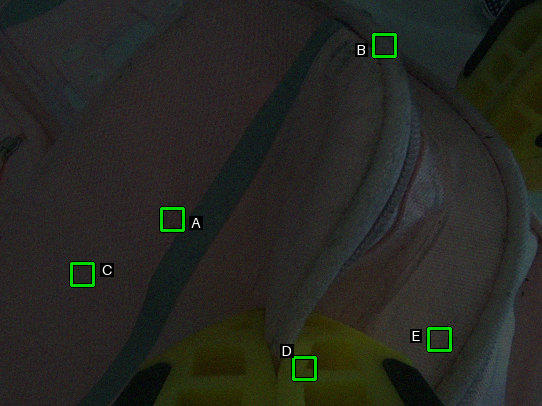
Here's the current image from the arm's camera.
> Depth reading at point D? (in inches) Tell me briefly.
About 2.4 inches.
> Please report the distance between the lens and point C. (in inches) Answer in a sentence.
The depth is 4.7 inches.
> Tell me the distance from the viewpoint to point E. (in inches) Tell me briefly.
Approximately 3.5 inches.
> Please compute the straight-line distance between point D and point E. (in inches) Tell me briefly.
About 1.9 inches, straight-line.
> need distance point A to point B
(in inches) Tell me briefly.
Estimated: 3.4 inches.
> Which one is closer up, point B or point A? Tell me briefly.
point B
